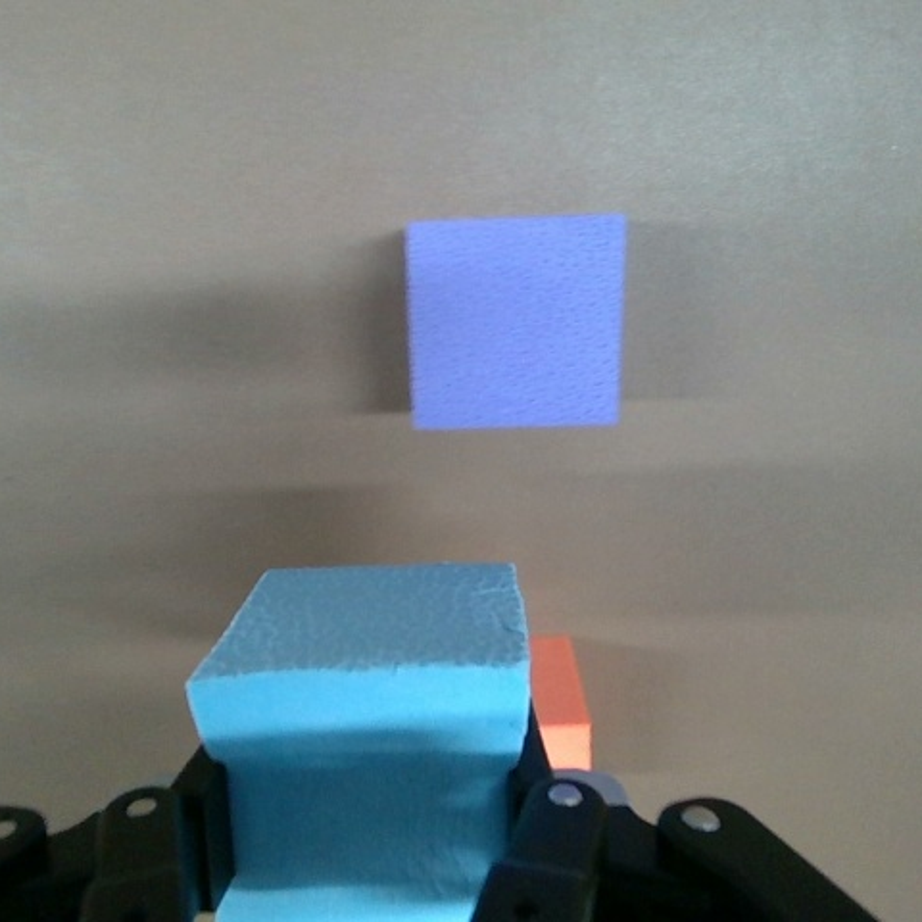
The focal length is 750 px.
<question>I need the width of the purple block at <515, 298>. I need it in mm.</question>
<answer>About 59 mm, judging by the image.</answer>
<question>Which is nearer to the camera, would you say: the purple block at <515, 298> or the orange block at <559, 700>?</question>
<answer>That would be the purple block.</answer>
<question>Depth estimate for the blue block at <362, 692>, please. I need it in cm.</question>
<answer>The depth is 12.5 cm.</answer>
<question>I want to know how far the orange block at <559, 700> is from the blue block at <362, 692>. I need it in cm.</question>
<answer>About 17.0 cm, straight-line.</answer>
